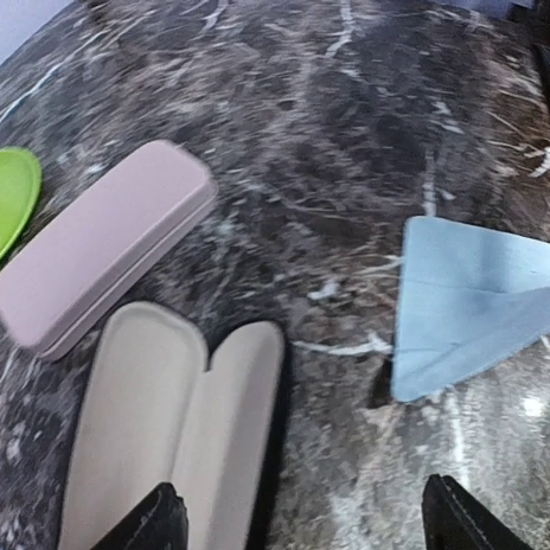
How far should I advance the hand so its fingertips are level with the pink case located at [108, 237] in mm? Tell me briefly.
Still 158 mm.
the move, not forward, that aims the claw at the pink case in mm? Answer in a sentence.
118 mm to the left and 21 mm up should do it.
